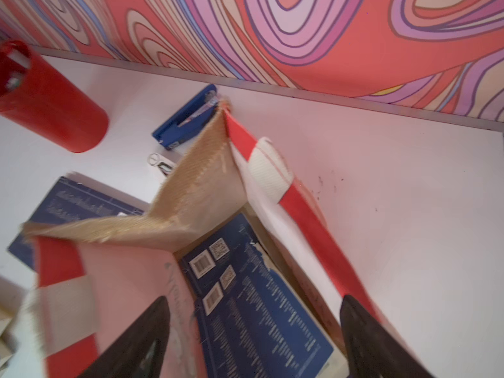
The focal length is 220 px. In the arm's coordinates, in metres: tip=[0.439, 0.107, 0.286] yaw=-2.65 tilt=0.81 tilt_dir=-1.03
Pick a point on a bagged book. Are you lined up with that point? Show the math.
Bagged book: pixel (259, 303)
Where the gripper would land if lowered vertically: (263, 282)
Error right in the image ≈ -0.006 m
Error up in the image ≈ -0.021 m
Image right, in the arm's axes = (cos(yaw), sin(yaw)) = (cos(-2.65), sin(-2.65)) = (-0.882, -0.472)
Image up, in the arm's axes = (-sin(yaw), cos(yaw)) = (0.472, -0.882)
Move = error right * image right + error up * image up = -0.006 * (-0.882, -0.472) + (-0.021) * (0.472, -0.882) = (-0.005, 0.021) m
New position = tip + move = (0.439, 0.107) + (-0.005, 0.021) = (0.434, 0.128) m
Distance to move = sqrt((-0.005)^2 + 0.021^2) = 0.022 m
Lined up (within 0.02 m)? 0.022 >= 0.02, so no
